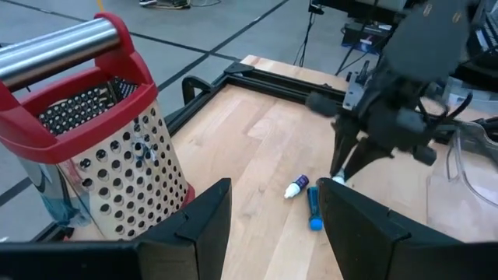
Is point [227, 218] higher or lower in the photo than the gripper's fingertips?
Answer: lower
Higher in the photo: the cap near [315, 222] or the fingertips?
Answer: the fingertips
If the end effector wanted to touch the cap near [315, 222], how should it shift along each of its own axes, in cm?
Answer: 7.8 cm to the right, 16.5 cm down and 19.2 cm forward
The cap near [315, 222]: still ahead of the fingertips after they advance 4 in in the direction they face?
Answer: yep
